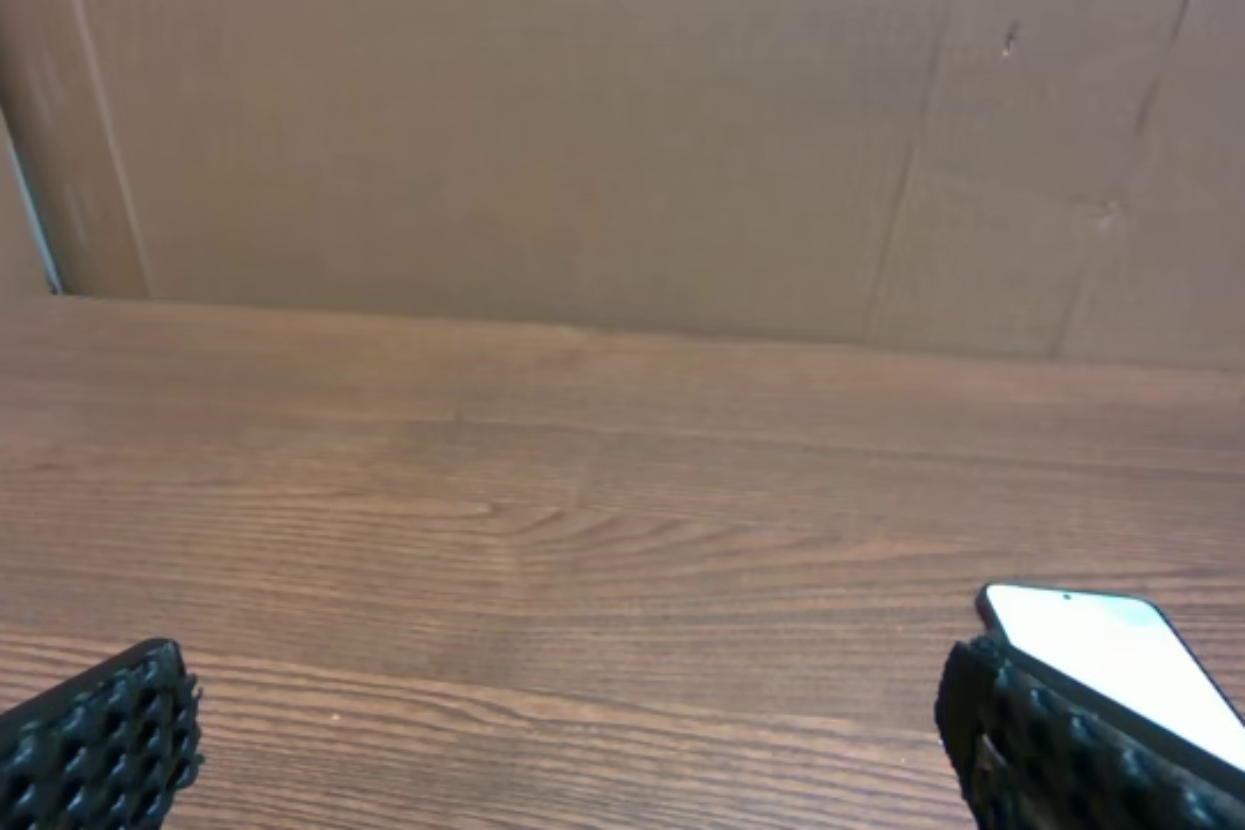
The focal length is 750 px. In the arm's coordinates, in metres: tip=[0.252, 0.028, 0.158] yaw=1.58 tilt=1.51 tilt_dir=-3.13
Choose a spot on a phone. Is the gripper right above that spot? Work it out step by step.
Phone: pixel (1117, 665)
Where the gripper would land: below the image
Error right in the image ≈ 0.238 m
Error up in the image ≈ 0.152 m
Image right, in the arm's axes = (cos(yaw), sin(yaw)) = (cos(1.58), sin(1.58)) = (-0.009, 1.000)
Image up, in the arm's axes = (-sin(yaw), cos(yaw)) = (-1.000, -0.009)
Move = error right × image right + error up × image up = 0.238 × (-0.009, 1.000) + 0.152 × (-1.000, -0.009) = (-0.154, 0.237) m
Target = tip + move = (0.252, 0.028) + (-0.154, 0.237) = (0.098, 0.265) m
Length of the move = √((-0.154)² + 0.237²) = 0.283 m
Lined up (within 0.02 m)? 0.283 ≥ 0.02, so no
